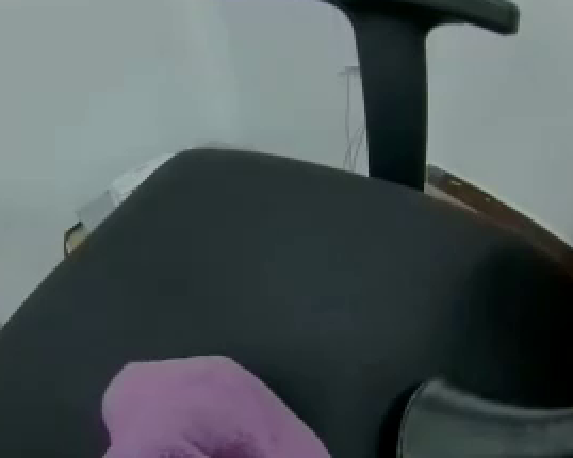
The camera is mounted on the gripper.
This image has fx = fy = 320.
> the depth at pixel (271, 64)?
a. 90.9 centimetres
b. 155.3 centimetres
a
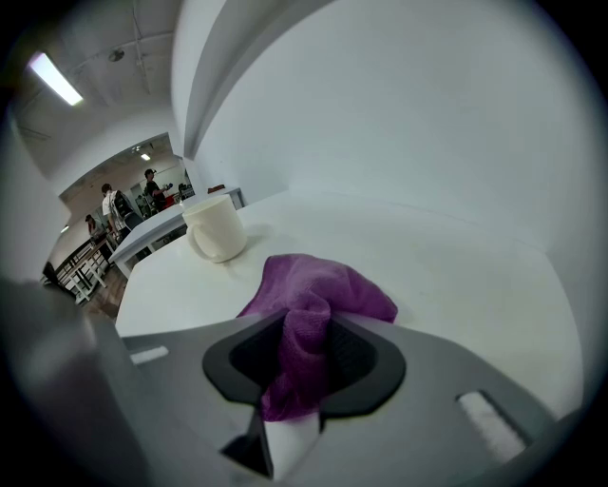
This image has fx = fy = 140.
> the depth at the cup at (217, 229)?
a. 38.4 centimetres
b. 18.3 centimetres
b
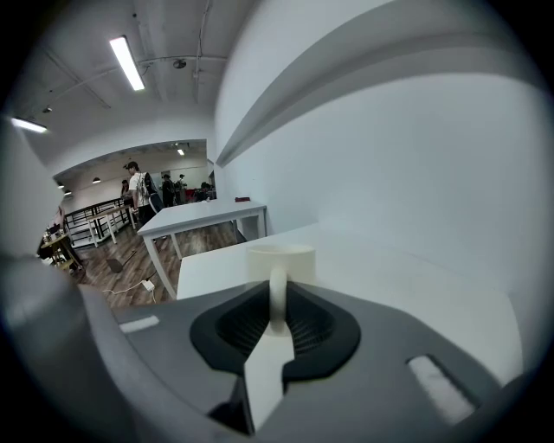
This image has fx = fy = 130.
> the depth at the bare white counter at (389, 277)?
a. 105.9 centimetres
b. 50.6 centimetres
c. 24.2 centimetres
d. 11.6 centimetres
c
